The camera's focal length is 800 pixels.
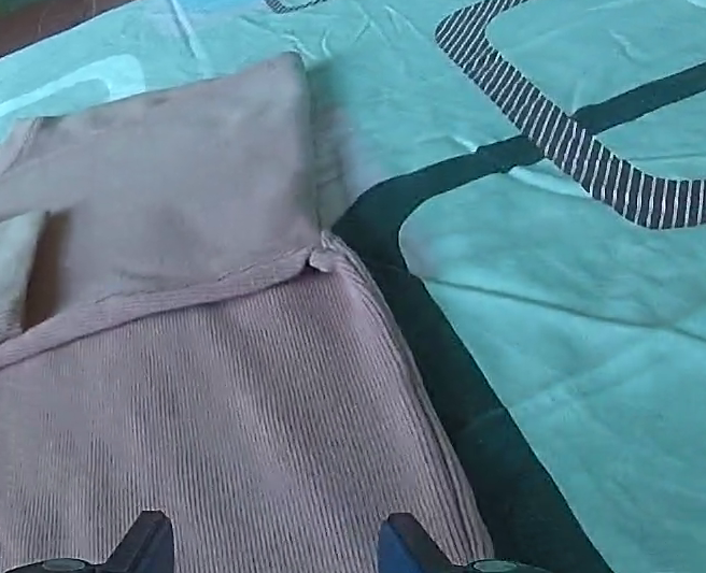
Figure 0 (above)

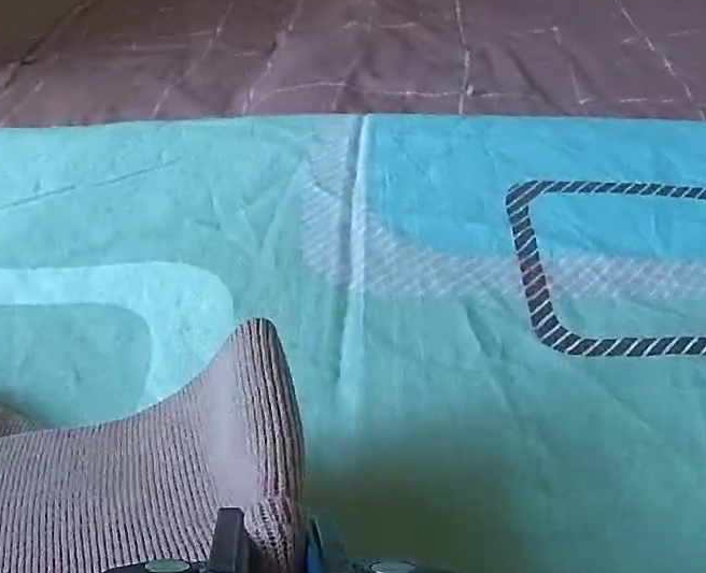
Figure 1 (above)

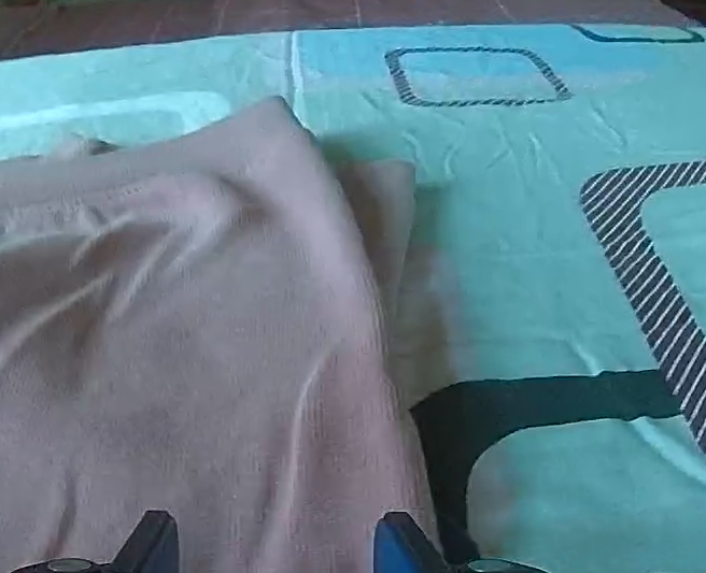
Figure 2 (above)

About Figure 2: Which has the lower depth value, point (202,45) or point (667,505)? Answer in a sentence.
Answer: In the depth comparison of point (202,45) and point (667,505), the closer one is point (667,505).
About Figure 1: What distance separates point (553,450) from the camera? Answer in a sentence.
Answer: The estimated depth of point (553,450) from the camera is 0.221 metres.
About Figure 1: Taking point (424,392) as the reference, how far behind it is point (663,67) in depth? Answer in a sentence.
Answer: Point (663,67) is more remote from the camera than point (424,392) by 0.804 metres.
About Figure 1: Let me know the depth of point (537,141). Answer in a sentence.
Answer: Along the camera's viewing axis, point (537,141) is 0.369 metres out.
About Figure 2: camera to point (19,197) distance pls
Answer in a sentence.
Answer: Measured from the camera, point (19,197) is 0.361 metres away.
